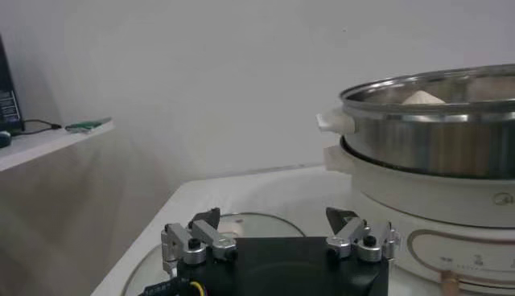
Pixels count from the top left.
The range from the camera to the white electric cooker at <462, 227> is 0.264 m.
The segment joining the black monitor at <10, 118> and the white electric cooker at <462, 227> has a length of 0.921 m.
